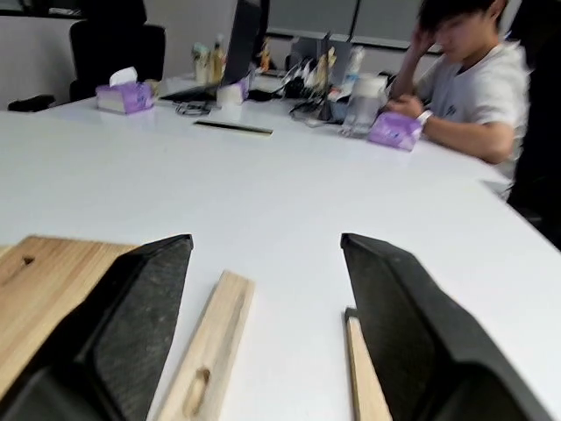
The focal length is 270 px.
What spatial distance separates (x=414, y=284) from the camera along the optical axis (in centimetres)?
6.1

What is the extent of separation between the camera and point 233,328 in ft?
0.653

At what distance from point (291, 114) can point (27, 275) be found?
2.649ft

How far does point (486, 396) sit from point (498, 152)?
835 mm

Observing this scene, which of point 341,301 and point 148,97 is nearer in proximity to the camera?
point 341,301

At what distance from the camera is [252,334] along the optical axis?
8.57 inches

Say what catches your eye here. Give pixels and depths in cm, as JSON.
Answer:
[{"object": "slotted leg", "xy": [209, 351], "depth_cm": 18.2}, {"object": "short crossbar", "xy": [363, 369], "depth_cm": 19.3}]

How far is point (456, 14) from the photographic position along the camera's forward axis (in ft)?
2.428

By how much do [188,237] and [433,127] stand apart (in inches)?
33.50

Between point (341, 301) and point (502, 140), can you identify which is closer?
point (341, 301)

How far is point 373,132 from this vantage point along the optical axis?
0.712 metres

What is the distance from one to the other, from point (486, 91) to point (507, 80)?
0.070 m

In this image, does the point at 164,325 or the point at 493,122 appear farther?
the point at 493,122

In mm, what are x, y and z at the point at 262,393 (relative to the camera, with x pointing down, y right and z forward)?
(116, -9, 185)

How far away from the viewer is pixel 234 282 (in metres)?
0.237

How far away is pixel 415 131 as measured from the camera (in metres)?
0.676

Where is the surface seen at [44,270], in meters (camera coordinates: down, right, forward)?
(0.039, -0.199, 0.228)

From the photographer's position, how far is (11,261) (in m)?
0.232
